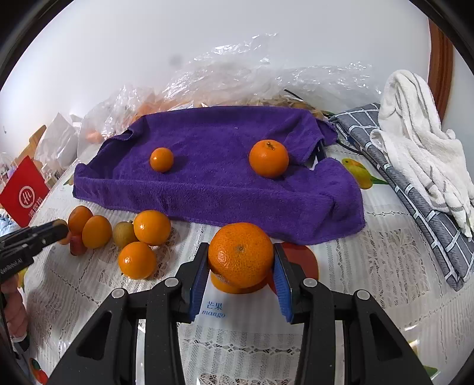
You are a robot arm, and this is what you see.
Quick one: the purple cloth at [216, 165] or the large orange mandarin at [240, 250], which is farther out from the camera?
Answer:
The purple cloth
Give your best guess for how wide the large orange mandarin at [240, 250] is. (in centimetres)
Answer:
Roughly 3.8 centimeters
What's the depth to the grey checked cloth at [348, 122] in centimetres?
Answer:
Roughly 23.1 centimeters
